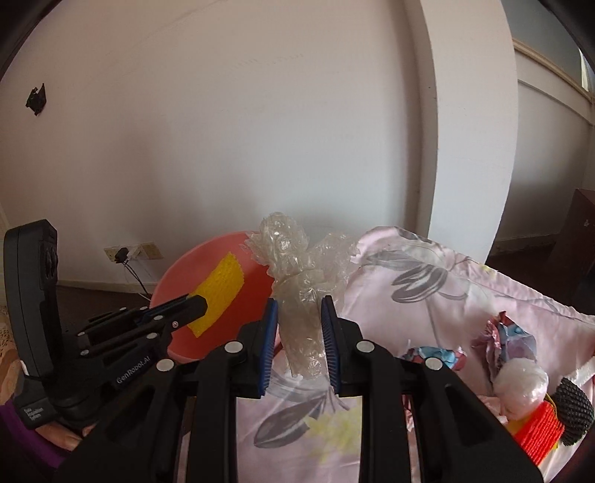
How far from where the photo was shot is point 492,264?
0.807 metres

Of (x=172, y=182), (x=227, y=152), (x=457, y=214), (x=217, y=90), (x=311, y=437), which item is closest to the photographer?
(x=311, y=437)

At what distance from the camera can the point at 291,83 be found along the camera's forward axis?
0.461m

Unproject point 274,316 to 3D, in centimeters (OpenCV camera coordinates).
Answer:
(-1.2, 3.4, 10.4)

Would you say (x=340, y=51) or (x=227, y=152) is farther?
(x=227, y=152)

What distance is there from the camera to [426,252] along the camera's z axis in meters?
0.288

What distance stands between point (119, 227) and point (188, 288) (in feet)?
2.550

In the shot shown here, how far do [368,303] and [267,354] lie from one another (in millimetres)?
202

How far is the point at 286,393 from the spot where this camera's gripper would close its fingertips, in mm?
119

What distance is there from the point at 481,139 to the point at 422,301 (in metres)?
0.453

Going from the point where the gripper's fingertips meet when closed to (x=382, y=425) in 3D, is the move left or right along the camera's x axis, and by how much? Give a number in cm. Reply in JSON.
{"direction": "right", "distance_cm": 2.0}

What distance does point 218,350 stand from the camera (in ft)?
0.250

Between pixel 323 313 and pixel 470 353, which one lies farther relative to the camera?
pixel 470 353

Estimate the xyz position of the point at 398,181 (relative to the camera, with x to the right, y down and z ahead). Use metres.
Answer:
(0.284, -0.183, 0.594)

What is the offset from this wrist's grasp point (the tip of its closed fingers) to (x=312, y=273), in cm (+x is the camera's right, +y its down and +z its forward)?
(0.7, -2.0, 0.2)

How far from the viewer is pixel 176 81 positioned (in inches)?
17.61

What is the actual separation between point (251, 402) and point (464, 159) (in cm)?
61.8

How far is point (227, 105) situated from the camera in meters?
0.501

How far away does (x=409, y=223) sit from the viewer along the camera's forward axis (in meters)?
0.675

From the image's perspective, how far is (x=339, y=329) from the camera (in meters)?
0.092

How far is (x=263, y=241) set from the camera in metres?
0.137

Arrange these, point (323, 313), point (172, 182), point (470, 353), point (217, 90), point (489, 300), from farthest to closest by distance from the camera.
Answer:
point (172, 182) → point (217, 90) → point (489, 300) → point (470, 353) → point (323, 313)

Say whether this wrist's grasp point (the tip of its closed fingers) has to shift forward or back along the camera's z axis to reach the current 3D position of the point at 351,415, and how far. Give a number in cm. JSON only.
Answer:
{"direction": "forward", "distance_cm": 3.1}

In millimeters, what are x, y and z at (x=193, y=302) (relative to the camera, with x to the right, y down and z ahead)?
(-83, 45, 161)

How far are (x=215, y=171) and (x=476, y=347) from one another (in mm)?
710

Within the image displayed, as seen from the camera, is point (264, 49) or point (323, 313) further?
point (264, 49)

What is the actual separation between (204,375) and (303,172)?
603mm
